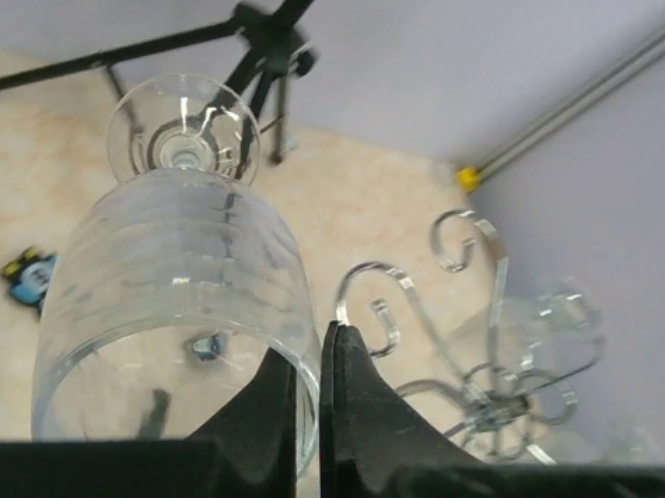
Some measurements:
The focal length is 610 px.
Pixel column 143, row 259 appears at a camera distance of 13.0 centimetres.
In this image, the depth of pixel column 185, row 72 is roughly 74.1 centimetres.
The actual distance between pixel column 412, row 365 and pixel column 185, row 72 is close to 46.9 centimetres.
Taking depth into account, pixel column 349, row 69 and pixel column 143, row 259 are 72.2 centimetres apart.
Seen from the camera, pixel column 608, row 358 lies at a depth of 91.2 centimetres.
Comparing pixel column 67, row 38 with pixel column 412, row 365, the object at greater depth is pixel column 412, row 365.
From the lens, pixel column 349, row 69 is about 80.8 centimetres away.
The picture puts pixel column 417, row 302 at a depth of 84.3 centimetres.
